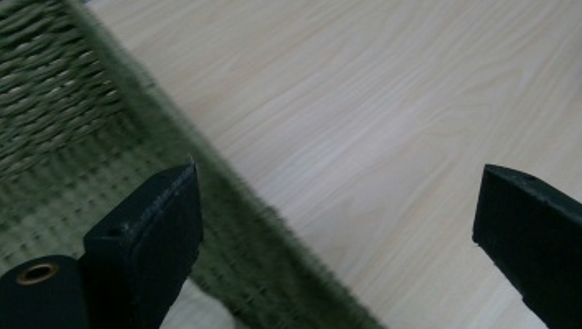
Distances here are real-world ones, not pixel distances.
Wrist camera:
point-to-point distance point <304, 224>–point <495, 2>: 317 millimetres.
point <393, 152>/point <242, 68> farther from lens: Point <242, 68>.
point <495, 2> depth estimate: 364 millimetres.
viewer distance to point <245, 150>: 287 millimetres.
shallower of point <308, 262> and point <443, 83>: Point <308, 262>.
